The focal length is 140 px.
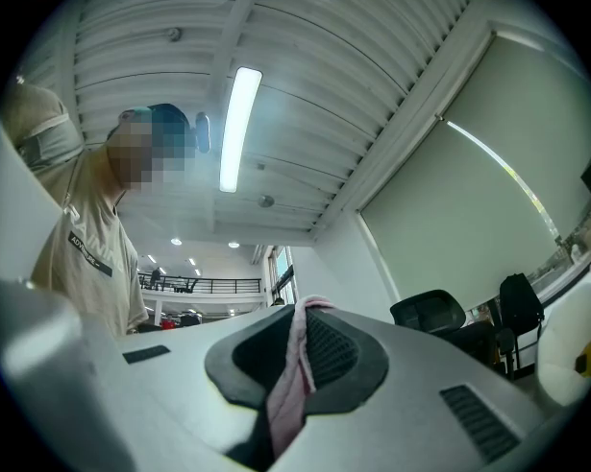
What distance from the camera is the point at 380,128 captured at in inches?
56.74

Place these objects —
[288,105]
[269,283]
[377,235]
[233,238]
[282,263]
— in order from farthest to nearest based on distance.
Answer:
[269,283]
[282,263]
[233,238]
[377,235]
[288,105]

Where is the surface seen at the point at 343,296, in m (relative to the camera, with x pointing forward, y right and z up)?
(2.158, 0.764, -0.981)

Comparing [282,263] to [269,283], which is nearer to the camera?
[282,263]

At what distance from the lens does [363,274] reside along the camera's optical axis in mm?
1841

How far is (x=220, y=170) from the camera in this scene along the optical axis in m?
1.275

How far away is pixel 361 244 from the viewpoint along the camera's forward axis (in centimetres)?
192.2

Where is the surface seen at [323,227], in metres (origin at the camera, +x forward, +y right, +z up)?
(2.736, 0.534, 0.156)

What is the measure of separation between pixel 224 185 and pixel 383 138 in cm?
204.1

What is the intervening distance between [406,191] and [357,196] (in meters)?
0.721

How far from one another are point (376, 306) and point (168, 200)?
3264mm

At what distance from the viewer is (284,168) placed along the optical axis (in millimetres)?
1792

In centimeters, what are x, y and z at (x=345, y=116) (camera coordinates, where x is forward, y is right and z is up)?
(131.1, 56.1, 136.2)

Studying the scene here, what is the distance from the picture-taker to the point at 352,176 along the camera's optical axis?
2.021 metres

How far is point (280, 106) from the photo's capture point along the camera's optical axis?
1158mm

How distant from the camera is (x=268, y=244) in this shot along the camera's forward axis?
2707 mm

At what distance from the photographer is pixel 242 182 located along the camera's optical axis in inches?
73.15

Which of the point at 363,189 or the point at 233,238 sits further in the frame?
the point at 233,238

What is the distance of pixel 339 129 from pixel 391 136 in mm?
681

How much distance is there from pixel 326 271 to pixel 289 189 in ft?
5.297

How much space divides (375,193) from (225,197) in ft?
7.301

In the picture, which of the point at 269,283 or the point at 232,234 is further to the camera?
the point at 269,283

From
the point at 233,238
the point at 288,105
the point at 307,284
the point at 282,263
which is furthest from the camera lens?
the point at 282,263
